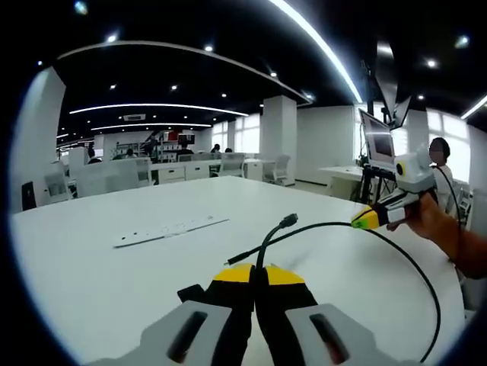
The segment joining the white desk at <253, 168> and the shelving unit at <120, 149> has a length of 218 inches.
